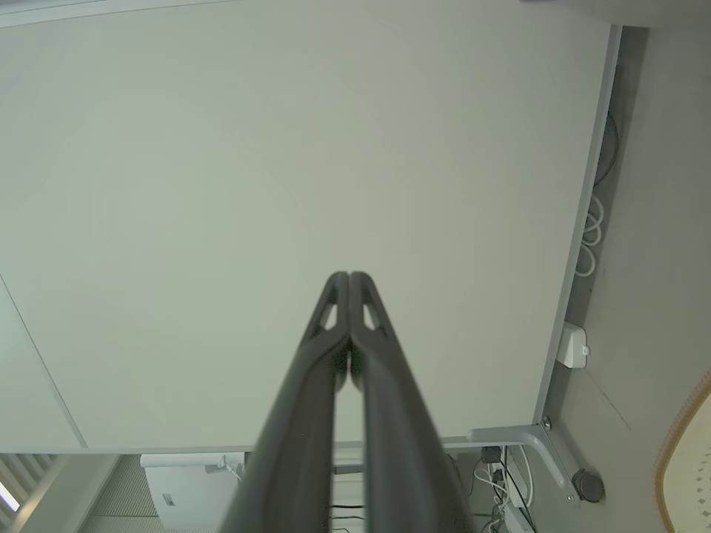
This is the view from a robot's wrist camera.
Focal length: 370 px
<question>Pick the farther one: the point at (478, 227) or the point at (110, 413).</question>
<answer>The point at (110, 413)</answer>
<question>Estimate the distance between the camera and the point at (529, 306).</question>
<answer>About 76.8 centimetres</answer>
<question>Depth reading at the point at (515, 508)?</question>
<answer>About 120.2 centimetres</answer>
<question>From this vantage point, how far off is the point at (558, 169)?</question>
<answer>About 64.4 centimetres</answer>
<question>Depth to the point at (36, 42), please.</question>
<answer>About 53.5 centimetres</answer>
